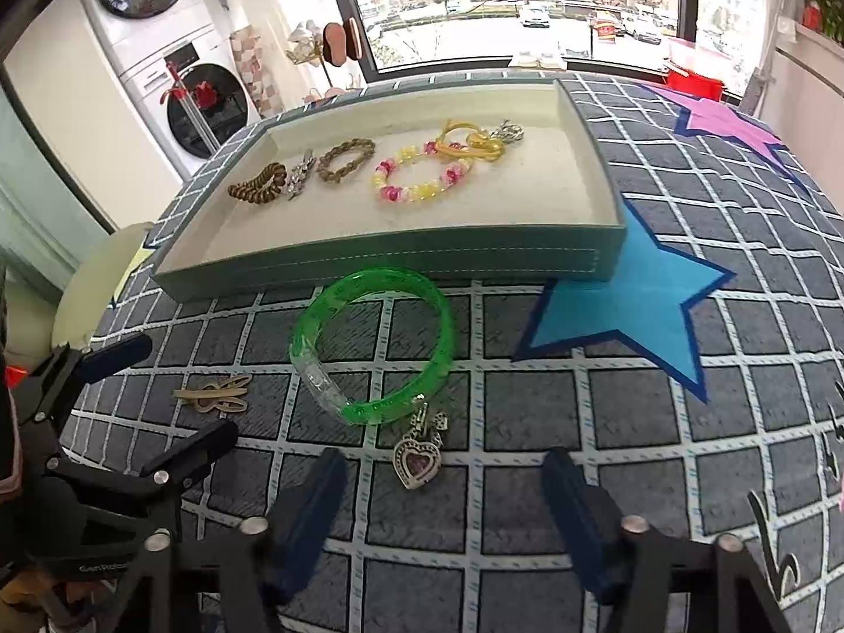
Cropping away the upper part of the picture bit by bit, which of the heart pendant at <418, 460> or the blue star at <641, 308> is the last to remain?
The heart pendant
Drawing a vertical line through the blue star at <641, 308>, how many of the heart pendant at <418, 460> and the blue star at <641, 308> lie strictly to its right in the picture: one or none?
None
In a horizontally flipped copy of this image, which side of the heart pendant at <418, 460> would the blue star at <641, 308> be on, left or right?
Left
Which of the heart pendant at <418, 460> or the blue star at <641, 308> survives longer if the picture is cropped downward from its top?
The heart pendant
